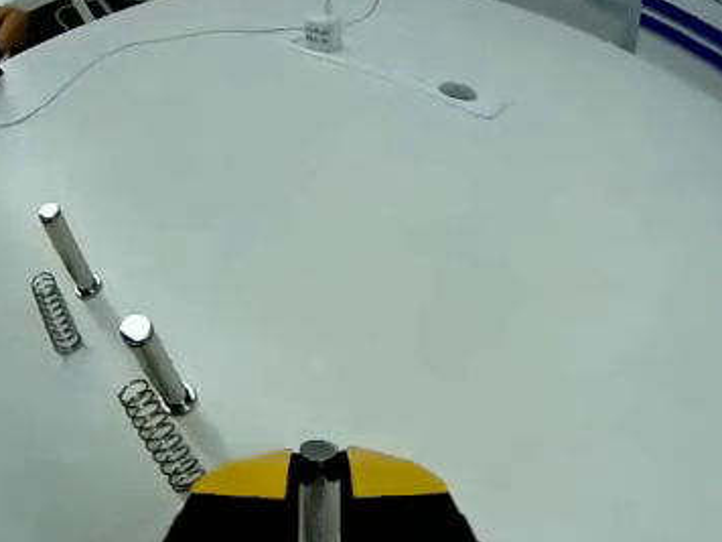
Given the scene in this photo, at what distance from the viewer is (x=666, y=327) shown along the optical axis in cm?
21.4

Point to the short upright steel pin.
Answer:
(319, 512)

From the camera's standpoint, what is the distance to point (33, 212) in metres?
0.239

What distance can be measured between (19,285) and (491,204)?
0.306 m

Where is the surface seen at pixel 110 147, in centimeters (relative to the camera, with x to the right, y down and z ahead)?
(-20.3, -10.0, 29.5)

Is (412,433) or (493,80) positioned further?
(493,80)

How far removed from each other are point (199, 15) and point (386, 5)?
313 millimetres

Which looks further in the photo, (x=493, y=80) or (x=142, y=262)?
(x=493, y=80)

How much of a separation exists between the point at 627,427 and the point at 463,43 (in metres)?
0.507

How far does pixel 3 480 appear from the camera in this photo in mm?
124

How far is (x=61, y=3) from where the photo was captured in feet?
4.753

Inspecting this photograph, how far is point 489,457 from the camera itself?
0.534 ft

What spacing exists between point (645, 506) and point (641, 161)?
32.8 cm

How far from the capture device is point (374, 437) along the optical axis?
0.167 meters

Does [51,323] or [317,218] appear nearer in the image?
[51,323]

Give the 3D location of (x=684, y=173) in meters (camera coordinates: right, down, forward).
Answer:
(0.342, -0.095, 0.346)

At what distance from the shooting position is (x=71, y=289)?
0.200 m

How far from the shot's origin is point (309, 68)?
1.330 feet
